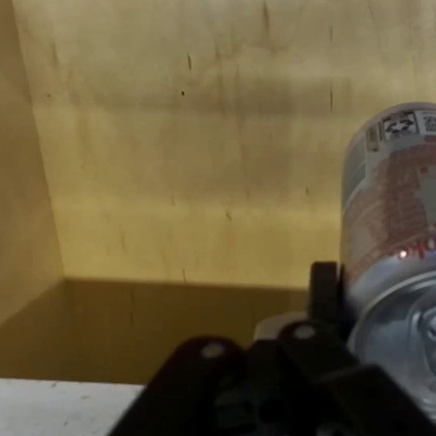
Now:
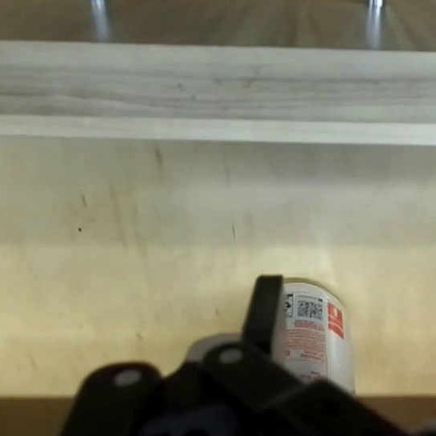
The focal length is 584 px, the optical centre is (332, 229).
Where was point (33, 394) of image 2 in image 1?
[120, 277]
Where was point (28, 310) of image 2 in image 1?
[124, 183]
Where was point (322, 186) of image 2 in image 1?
[424, 51]
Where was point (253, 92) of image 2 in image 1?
out of view
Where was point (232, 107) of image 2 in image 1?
out of view
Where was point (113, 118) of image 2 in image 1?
out of view
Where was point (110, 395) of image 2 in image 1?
on the gripper
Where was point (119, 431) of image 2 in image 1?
on the gripper
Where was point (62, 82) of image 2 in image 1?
out of view
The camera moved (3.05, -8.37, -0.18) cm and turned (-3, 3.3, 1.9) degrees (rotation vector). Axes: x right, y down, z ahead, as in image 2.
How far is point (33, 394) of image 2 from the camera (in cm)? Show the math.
Same point in image 1: (120, 277)
Lens distortion: small
Without the rotation = (120, 277) rotated by (3, -3.3, -1.9) degrees = (83, 255)
Parallax in y = 255 − 394 = -139 px
Pixels from centre = 255 − 229 = 26 px
Depth = (focal length × move down − pixels from centre × move ahead) ÷ parallax = (584 × (-8.37) − 26 × (-0.18)) ÷ (-139) = (-4888.08 − (-4.68)) ÷ (-139) = -4883.4 ÷ (-139) = 35.1 cm
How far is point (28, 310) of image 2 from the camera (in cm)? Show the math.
Same point in image 1: (124, 183)
Lens distortion: small
Without the rotation = (124, 183) rotated by (3, -3.3, -1.9) degrees = (82, 158)
Parallax in y = 158 − 310 = -152 px
Pixels from centre = 158 − 229 = -71 px
Depth = (focal length × move down − pixels from centre × move ahead) ÷ parallax = (584 × (-8.37) − (-71) × (-0.18)) ÷ (-152) = (-4888.08 − 12.78) ÷ (-152) = -4900.86 ÷ (-152) = 32.2 cm
